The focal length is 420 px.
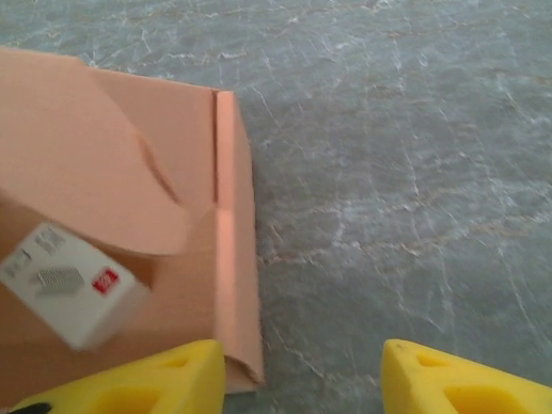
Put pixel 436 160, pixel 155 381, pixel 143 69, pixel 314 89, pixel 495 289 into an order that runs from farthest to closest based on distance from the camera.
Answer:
pixel 143 69 → pixel 314 89 → pixel 436 160 → pixel 495 289 → pixel 155 381

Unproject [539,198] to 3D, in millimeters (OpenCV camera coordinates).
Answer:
(103, -3, 156)

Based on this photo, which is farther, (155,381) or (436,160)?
(436,160)

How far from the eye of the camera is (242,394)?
14.4 centimetres

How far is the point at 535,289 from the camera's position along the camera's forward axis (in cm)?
14.0

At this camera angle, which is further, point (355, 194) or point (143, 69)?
point (143, 69)

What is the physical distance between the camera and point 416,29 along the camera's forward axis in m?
0.217

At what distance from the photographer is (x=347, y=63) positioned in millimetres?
214

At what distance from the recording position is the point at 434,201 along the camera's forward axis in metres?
0.165

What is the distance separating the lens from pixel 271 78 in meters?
0.220

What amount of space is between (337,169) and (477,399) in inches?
4.86

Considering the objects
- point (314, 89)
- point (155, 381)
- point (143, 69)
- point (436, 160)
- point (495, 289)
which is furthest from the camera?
point (143, 69)

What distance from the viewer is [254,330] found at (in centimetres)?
14.1

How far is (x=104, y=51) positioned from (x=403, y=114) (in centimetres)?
18.7

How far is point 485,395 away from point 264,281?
10.2 centimetres

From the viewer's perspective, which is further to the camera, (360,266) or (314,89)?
(314,89)

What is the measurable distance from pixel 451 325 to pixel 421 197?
52mm

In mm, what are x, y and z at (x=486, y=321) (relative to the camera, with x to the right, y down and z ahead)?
(72, 39, 139)

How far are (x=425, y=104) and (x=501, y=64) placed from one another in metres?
0.044

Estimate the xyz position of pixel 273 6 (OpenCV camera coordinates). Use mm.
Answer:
(-1, -121, 251)

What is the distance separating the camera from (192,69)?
23.6 centimetres

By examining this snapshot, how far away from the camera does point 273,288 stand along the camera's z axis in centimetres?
16.1

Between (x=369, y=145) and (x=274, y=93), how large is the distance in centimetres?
6.0
